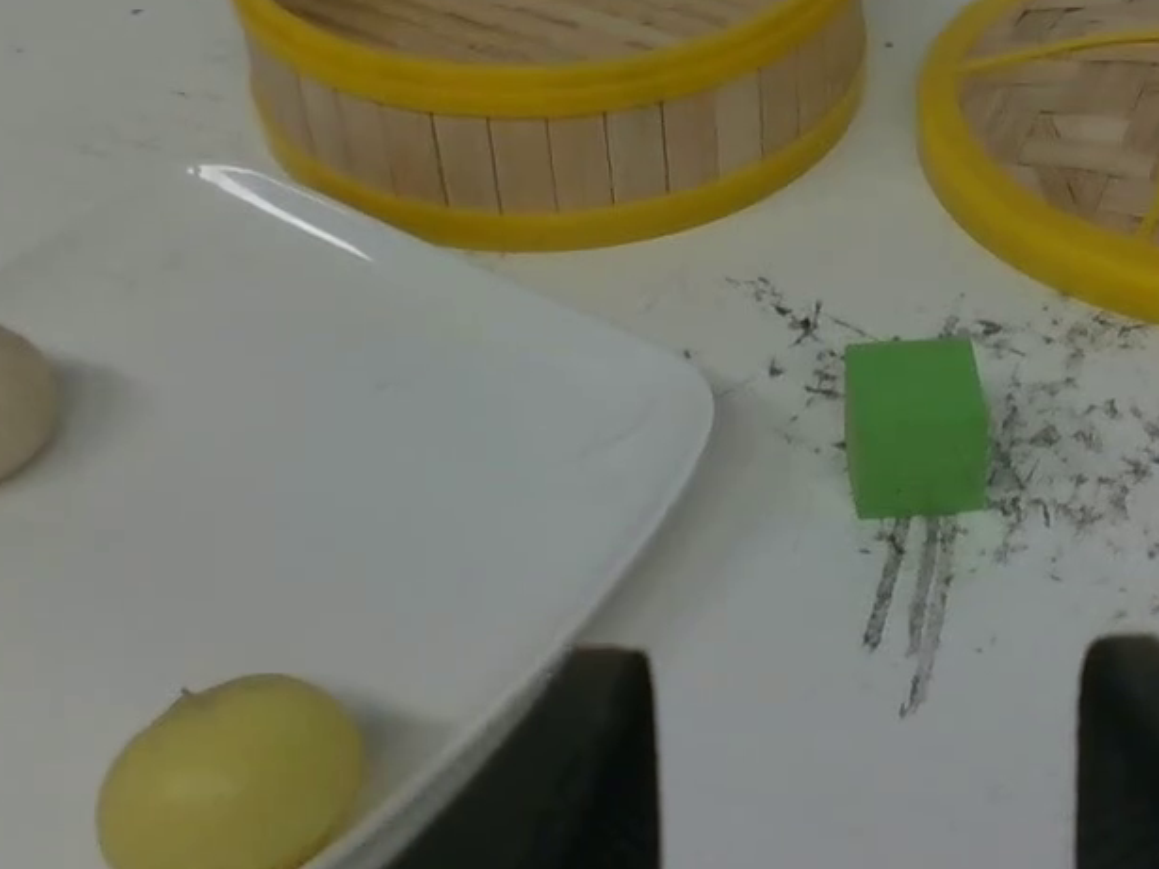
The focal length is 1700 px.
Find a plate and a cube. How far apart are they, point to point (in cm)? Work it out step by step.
Plate: pixel (351, 491), depth ≈ 46.4 cm
Cube: pixel (913, 393), depth ≈ 44.8 cm
Offset in the image plane ≈ 15.4 cm
Depth offset = 46.4 - 44.8 = 1.6 cm
Total distance = √(offset in the image plane² + depth offset²) = √(15.4² + 1.6²) = 15.5 cm
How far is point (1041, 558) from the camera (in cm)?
44.9
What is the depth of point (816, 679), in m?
0.419
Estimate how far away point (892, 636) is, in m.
0.429
